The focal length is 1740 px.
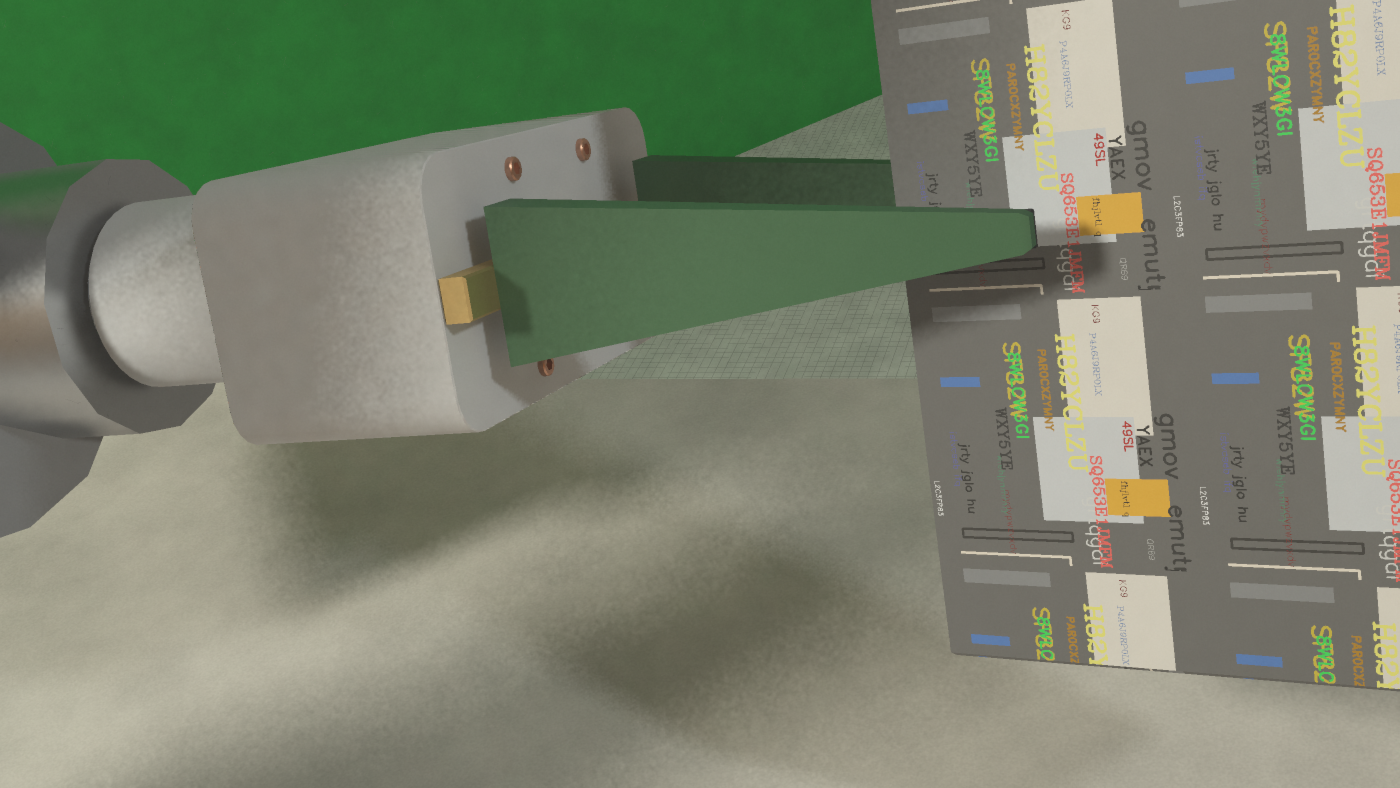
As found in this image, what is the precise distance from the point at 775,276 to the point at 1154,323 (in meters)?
0.068

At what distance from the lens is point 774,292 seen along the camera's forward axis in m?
0.317

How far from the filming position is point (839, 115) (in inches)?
113.16

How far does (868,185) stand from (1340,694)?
0.161 meters

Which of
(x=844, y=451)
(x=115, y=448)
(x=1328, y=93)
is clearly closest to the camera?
(x=1328, y=93)

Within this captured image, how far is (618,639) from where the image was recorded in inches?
18.25

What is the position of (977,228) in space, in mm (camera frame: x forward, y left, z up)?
(303, -48, 29)

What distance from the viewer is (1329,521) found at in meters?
0.303

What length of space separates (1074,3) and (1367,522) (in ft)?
0.339

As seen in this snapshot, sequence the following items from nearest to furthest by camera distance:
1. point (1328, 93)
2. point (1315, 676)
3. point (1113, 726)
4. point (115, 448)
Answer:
point (1328, 93), point (1315, 676), point (1113, 726), point (115, 448)

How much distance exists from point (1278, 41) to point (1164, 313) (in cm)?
5.1

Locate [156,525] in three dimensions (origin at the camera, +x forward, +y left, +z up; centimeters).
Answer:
(55.4, 17.3, -4.2)

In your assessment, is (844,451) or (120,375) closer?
(120,375)

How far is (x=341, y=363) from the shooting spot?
33.6 centimetres

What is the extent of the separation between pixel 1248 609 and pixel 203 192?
0.214m

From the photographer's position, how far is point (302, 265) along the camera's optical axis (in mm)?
333

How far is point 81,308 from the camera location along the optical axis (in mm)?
396

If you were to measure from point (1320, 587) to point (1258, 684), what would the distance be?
0.108 meters

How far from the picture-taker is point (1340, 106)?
28.5 cm

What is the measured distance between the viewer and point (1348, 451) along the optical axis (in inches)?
11.75

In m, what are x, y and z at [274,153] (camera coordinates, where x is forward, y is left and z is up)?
(2.401, 0.588, 0.333)

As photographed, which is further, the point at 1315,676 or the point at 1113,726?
the point at 1113,726

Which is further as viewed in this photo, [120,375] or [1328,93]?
[120,375]
